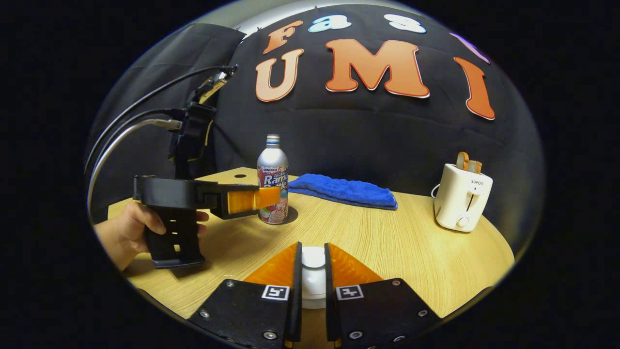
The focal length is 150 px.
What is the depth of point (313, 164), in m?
0.65
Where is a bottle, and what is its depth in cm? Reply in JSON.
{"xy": [272, 164], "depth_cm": 26.1}
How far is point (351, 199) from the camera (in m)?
0.43
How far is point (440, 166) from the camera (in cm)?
39.9
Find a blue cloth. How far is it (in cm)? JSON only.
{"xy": [358, 193], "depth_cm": 46.3}
